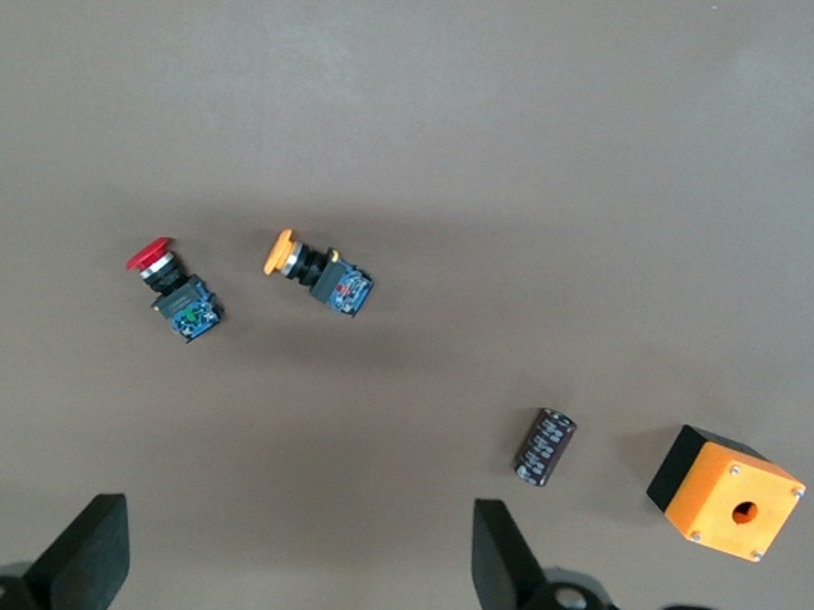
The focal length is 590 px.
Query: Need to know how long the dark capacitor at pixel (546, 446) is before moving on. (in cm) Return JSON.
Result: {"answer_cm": 6.5}
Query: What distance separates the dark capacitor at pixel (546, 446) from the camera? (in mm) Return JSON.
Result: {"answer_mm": 493}
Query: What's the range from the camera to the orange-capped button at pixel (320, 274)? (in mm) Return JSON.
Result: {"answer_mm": 449}
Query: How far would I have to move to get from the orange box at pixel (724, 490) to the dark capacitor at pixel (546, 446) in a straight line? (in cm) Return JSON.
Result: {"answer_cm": 14.0}
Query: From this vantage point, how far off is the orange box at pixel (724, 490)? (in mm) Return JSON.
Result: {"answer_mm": 466}
